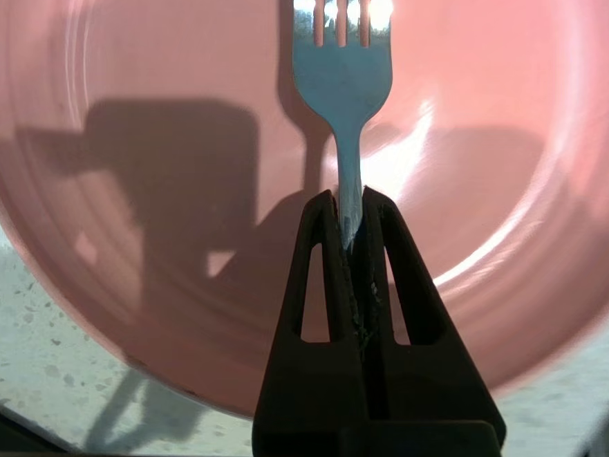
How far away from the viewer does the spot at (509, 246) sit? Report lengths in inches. 5.5 in
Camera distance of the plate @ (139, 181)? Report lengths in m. 0.130 m
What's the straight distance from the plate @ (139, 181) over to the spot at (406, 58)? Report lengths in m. 0.086 m
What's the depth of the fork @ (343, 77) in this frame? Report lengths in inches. 4.7 in
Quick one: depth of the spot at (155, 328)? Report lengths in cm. 12.5 cm
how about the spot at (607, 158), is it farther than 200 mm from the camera No
